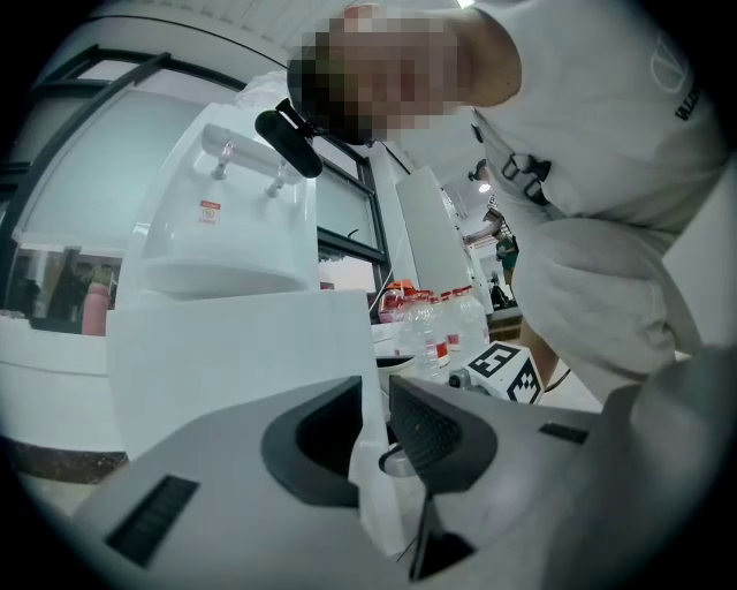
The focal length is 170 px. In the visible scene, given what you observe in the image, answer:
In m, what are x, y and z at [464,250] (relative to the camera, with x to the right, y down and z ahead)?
(0.843, -0.379, 1.436)

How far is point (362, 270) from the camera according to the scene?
5.236 feet

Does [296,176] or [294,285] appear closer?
[294,285]

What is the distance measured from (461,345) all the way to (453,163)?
10.533 feet

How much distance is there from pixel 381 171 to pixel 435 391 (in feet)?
7.650

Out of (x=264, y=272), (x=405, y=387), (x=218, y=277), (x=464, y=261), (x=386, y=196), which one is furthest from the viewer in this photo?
(x=386, y=196)

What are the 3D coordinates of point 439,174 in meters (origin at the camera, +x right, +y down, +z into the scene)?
(1.217, -2.127, 2.647)

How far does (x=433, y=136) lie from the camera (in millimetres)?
1987

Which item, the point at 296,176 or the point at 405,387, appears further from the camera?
the point at 296,176

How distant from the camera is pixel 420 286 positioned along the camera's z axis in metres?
1.480

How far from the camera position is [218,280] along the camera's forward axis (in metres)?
0.162

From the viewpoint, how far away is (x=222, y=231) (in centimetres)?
21.2

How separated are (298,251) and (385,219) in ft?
5.370

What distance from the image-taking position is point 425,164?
8.215 feet

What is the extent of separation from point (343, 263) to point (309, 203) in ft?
3.595

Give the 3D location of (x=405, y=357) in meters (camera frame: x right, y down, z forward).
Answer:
(0.137, 0.263, 0.660)

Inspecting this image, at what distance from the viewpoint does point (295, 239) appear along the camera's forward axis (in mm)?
310

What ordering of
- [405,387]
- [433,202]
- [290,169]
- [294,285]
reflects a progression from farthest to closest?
[433,202] → [290,169] → [294,285] → [405,387]

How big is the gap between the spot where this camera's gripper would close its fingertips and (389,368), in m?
0.472

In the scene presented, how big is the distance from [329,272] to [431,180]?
1.307m

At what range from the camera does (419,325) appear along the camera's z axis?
72.2 centimetres

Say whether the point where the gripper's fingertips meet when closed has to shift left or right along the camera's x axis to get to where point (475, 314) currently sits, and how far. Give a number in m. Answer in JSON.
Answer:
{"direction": "right", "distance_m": 0.573}

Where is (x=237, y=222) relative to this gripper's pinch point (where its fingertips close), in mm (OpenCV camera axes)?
(-231, -169, 124)

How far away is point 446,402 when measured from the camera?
0.080 m

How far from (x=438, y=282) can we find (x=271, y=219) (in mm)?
1334

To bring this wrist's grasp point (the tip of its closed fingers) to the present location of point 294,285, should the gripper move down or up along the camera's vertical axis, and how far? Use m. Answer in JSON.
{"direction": "up", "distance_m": 0.064}
